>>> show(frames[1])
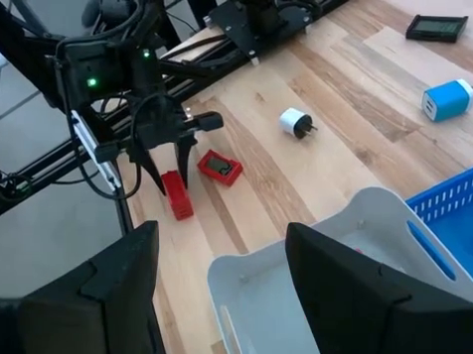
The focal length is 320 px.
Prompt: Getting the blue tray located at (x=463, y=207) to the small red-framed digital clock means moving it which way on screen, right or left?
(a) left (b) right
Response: (a)

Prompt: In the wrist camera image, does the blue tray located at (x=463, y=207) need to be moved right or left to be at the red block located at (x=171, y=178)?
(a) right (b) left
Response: (b)

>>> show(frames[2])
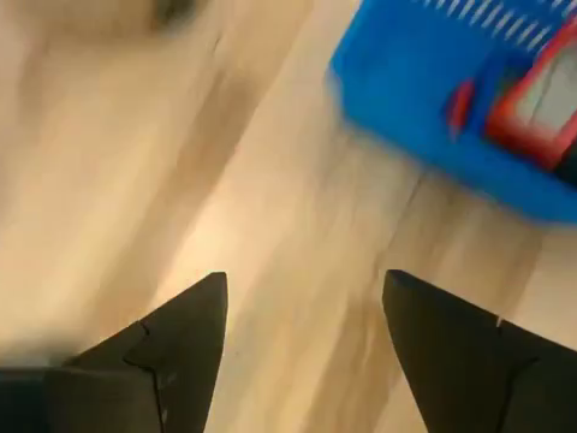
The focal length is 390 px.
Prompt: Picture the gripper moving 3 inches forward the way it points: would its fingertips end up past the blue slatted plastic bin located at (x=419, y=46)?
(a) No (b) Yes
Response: (a)

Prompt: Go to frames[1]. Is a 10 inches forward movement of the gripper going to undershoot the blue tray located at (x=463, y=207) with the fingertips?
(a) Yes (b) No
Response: (b)

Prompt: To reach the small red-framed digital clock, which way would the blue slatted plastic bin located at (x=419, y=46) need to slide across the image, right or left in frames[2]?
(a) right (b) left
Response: (a)

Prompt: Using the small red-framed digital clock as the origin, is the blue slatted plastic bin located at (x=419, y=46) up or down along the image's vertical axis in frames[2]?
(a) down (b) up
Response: (b)

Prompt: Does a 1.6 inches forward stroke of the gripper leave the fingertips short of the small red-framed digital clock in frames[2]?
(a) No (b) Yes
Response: (b)

